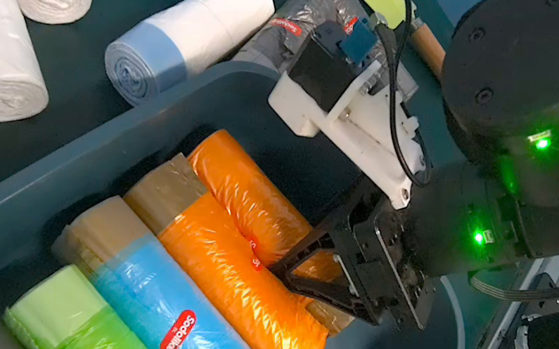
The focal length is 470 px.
How far into the scene is the surface at (8, 84), counting from the camera in inches? Digits only.
Answer: 10.4
Along the viewing direction, how far away is the surface at (56, 232) in inches? Digits only.
Answer: 10.7
Guess how far the surface at (222, 149) is from the lens. Answer in inches. Digits only.
Answer: 11.9
Could you tell me how far apart the surface at (222, 149) and the surface at (292, 50) really are in inches? Digits only.
Answer: 4.2
Please give distance of the surface at (220, 82) from the surface at (56, 232). Answer in inches. Digits only.
Answer: 4.8
I want the one farther from the camera, the surface at (546, 326) or the surface at (220, 82).
Answer: surface at (546, 326)
Find the depth of the surface at (280, 17). Answer in inches. Digits only.
Answer: 15.3
